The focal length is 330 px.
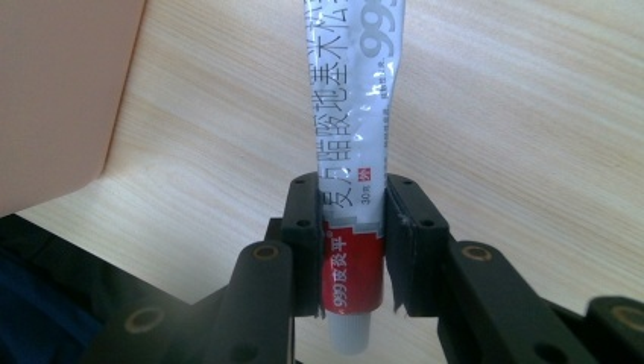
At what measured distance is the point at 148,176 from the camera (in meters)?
0.193

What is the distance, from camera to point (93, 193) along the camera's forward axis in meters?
0.201

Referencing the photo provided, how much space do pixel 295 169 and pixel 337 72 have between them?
0.098 meters

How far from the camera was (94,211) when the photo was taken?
20.4 cm

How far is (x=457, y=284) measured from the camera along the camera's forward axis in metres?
0.067

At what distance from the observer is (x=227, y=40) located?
0.166m

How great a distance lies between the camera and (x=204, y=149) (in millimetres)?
183

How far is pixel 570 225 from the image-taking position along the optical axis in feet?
0.539

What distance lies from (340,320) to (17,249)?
32.3 centimetres

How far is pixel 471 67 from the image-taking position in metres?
0.153

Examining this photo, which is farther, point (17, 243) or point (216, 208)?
point (17, 243)

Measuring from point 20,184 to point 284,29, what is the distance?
137mm

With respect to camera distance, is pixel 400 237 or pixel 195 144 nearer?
pixel 400 237

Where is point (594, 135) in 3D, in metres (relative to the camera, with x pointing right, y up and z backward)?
(0.126, 0.021, -0.152)

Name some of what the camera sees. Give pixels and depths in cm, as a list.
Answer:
- box (52, 97): 13.7 cm
- tube (350, 152): 9.0 cm

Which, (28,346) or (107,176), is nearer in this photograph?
(107,176)

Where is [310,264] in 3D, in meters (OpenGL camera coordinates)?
(-0.003, -0.020, -0.079)

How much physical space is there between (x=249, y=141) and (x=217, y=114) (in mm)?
22
